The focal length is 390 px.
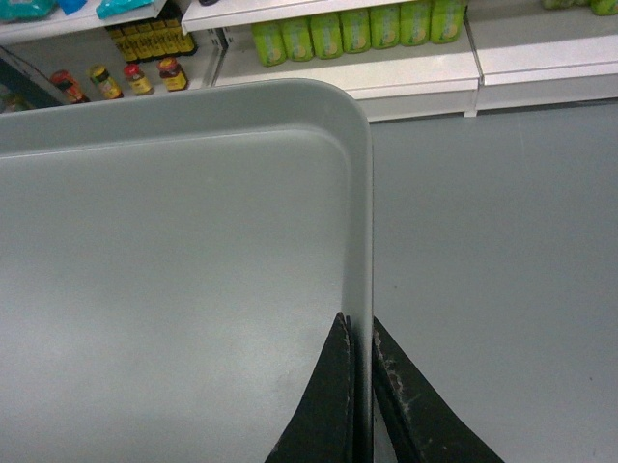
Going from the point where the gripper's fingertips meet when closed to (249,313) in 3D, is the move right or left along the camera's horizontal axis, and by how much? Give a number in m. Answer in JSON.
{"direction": "left", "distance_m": 0.028}

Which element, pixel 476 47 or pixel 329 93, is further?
pixel 476 47

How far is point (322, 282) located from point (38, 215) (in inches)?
4.45

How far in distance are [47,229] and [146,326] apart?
0.205 ft

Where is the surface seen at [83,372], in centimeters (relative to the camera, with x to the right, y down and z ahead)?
(-6.7, 3.8, 11.1)

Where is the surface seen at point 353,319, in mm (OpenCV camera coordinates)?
(9, 19, 93)

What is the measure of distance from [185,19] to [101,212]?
1.22m

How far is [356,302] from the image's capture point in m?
0.09

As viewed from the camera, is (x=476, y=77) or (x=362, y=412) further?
(x=476, y=77)

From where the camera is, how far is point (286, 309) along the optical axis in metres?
0.11

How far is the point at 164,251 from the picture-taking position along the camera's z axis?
12.7 centimetres

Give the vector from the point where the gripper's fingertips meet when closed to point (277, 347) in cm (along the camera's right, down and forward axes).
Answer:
(-1.9, 0.6, 0.3)

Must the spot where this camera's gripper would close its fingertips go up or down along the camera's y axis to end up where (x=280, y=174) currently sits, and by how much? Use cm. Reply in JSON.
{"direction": "up", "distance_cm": 4.6}

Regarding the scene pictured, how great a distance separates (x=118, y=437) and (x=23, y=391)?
0.04 metres

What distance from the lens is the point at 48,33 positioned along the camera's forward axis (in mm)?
1157

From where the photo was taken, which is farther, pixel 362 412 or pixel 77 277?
pixel 77 277

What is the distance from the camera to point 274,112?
0.14 meters

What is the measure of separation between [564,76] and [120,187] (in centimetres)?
135.3

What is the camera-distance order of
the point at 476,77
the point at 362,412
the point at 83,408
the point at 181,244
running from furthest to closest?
1. the point at 476,77
2. the point at 181,244
3. the point at 83,408
4. the point at 362,412

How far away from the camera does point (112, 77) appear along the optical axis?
4.567 ft

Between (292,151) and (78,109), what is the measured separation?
83 millimetres

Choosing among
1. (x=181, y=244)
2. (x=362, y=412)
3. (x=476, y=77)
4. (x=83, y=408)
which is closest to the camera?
(x=362, y=412)

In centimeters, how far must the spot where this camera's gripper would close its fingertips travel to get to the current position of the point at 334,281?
1.5

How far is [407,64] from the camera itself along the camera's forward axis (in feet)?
4.12

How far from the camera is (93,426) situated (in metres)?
0.10

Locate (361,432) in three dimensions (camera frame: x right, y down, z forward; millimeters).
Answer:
(10, 42, 84)

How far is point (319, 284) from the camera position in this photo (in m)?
0.11
